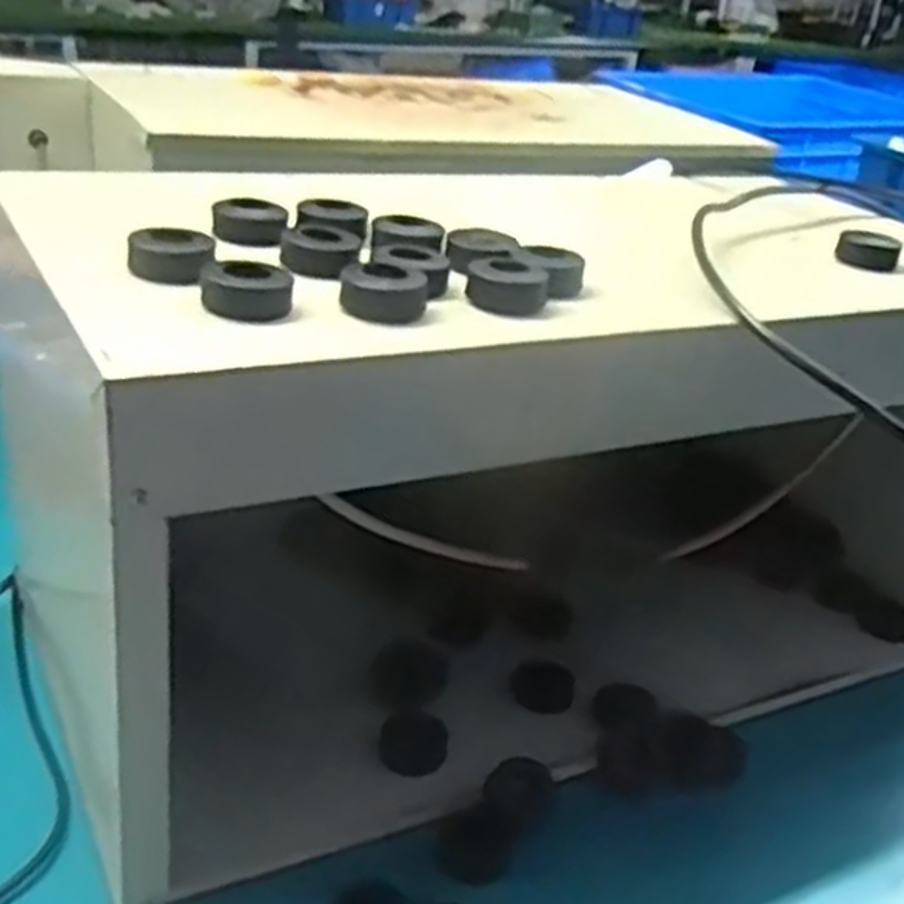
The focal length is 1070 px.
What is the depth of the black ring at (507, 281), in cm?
50.7
